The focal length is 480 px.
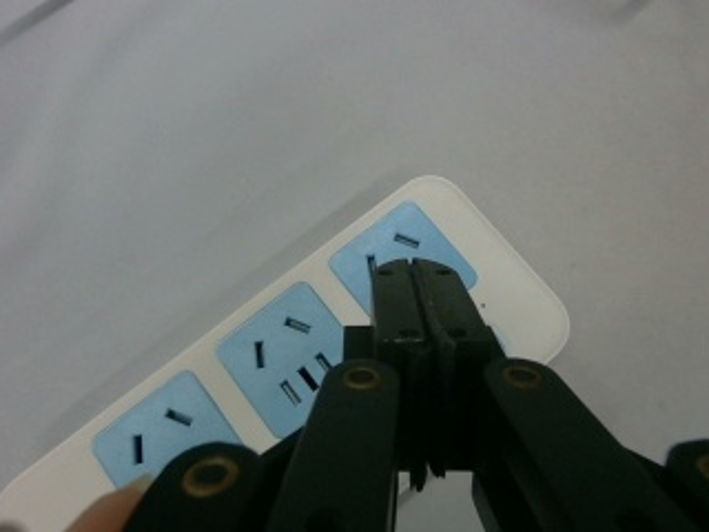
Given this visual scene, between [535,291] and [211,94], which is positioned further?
[211,94]

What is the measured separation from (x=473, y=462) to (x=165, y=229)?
14.7cm

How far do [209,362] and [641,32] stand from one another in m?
0.219

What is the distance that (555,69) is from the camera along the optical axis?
0.649ft

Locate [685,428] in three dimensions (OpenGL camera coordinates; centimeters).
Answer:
(11.4, -5.6, -16.0)

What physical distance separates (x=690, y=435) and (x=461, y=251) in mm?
103

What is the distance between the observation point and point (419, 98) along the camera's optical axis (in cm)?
19.5

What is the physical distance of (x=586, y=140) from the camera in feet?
0.620

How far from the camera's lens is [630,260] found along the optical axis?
0.176 metres

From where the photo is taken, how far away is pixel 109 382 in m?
0.170

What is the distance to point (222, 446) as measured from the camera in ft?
0.201

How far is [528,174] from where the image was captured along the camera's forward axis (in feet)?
0.610

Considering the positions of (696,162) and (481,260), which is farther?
(696,162)

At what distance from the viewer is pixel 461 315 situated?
82 millimetres

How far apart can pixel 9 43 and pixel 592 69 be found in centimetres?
24.5

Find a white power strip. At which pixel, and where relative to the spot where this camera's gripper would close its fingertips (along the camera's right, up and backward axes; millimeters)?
[479, 242], offset (26, 15, -37)

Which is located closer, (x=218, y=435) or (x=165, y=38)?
(x=218, y=435)

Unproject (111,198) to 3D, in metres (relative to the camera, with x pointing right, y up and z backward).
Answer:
(-0.093, 0.026, -0.187)

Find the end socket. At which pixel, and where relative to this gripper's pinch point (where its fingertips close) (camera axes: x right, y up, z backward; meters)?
(406,238), offset (0.003, 0.016, -0.038)
